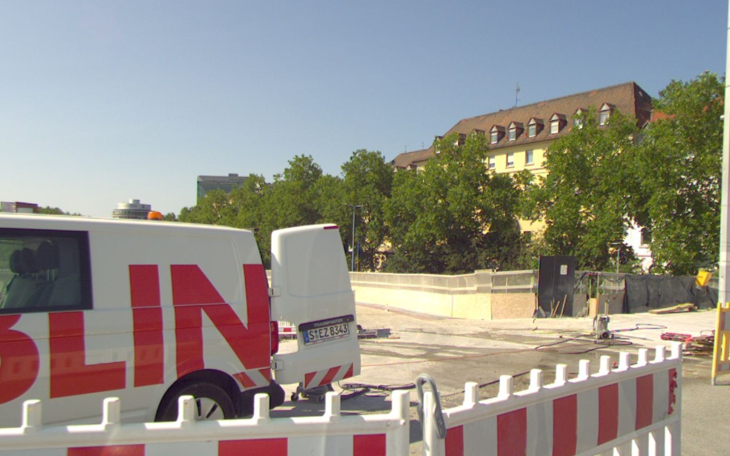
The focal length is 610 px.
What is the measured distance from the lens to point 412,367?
10120mm

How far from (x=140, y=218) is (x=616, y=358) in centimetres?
918

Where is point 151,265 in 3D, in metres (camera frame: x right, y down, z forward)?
(-1.70, 0.29, 4.77)

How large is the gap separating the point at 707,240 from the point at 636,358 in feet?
123

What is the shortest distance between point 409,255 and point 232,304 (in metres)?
64.0

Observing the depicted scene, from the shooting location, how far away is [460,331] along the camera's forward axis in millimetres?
16271

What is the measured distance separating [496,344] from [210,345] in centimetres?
945

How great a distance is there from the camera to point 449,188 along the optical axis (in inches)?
2443

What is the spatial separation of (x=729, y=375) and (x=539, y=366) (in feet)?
8.79

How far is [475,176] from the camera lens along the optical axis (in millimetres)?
65301

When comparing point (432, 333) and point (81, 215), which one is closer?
point (81, 215)

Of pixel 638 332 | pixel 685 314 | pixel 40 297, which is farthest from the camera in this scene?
pixel 685 314

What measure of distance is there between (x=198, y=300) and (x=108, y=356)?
0.85 m

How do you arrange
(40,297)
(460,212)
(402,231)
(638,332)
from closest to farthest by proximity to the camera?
(40,297), (638,332), (460,212), (402,231)

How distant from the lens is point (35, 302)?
4.13m

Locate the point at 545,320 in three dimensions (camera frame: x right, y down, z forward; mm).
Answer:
(5456, 2715, 18587)

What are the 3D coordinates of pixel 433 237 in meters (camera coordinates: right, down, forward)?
(7.06, 0.98, 64.17)

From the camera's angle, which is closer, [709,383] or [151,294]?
[151,294]

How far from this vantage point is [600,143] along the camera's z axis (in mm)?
53003

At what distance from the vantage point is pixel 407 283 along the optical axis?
30.1 metres

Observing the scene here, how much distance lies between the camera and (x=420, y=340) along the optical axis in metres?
14.2

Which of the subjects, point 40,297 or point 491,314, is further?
point 491,314

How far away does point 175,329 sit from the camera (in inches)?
188
